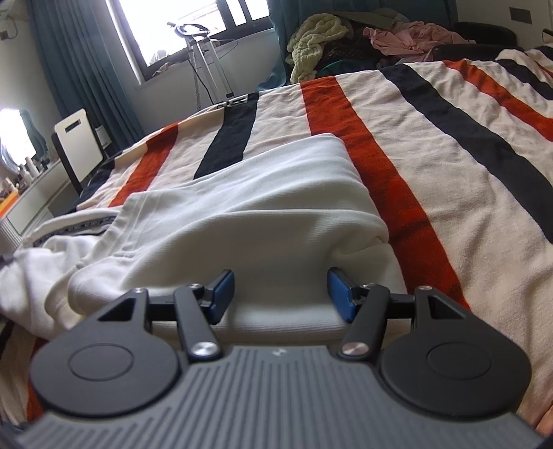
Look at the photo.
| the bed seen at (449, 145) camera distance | 276 mm |
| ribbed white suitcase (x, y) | Not in frame |
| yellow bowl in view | No |
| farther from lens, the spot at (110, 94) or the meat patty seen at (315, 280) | Not in this picture |
